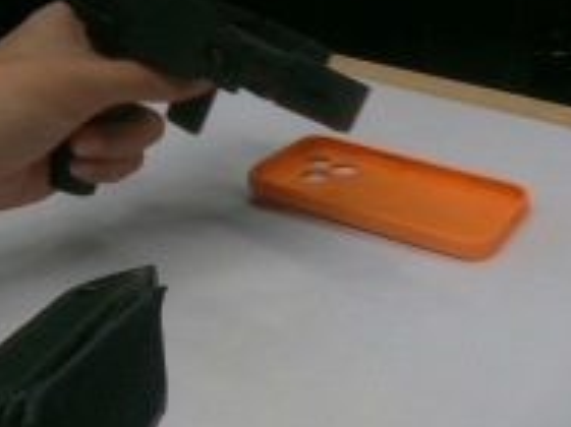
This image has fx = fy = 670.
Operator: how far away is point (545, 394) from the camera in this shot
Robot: about 23.4 cm
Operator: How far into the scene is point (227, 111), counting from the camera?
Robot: about 52.9 cm
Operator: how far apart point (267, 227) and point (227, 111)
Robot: about 18.9 cm
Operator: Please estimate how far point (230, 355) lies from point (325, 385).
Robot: about 4.4 cm
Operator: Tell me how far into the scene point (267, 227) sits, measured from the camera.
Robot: about 36.3 cm
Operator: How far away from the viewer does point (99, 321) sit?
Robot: about 8.0 cm
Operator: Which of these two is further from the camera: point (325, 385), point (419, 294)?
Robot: point (419, 294)
